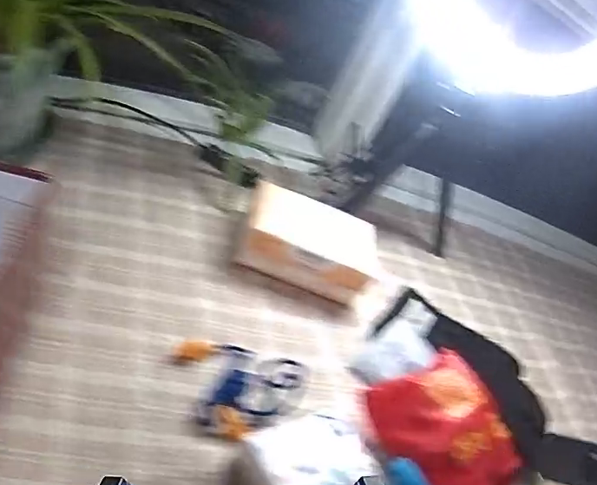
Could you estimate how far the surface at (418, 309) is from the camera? 0.475 m
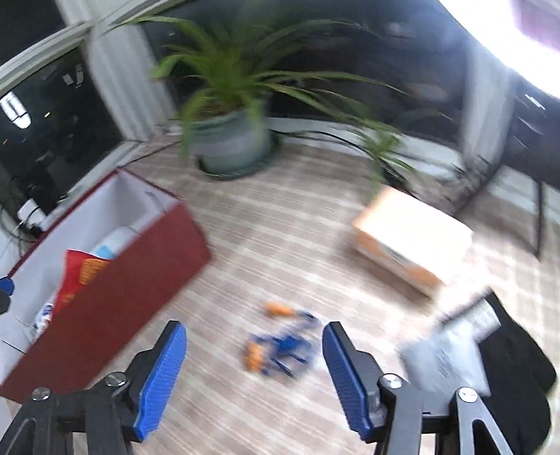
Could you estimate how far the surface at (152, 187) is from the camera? 0.297 m
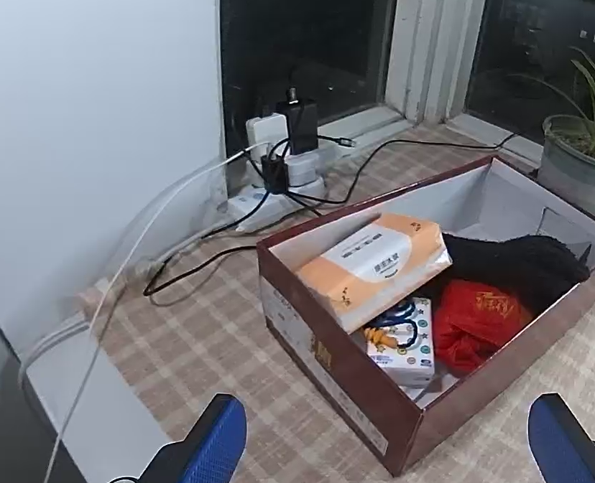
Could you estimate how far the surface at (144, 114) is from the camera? 0.394 m
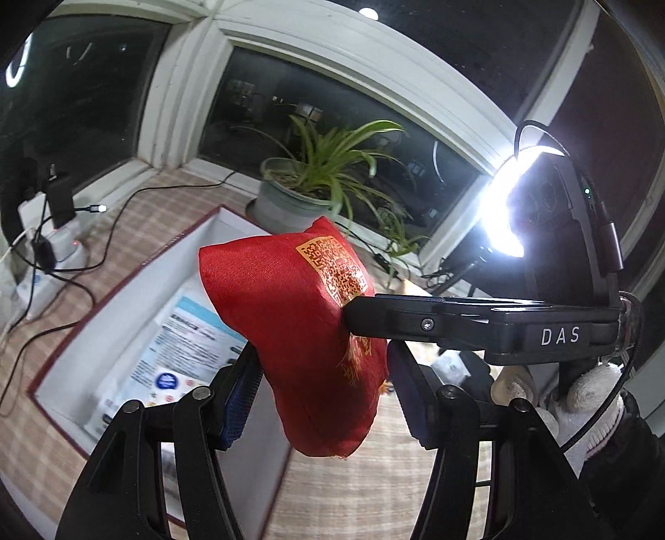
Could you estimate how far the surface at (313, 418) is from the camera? 0.105 m
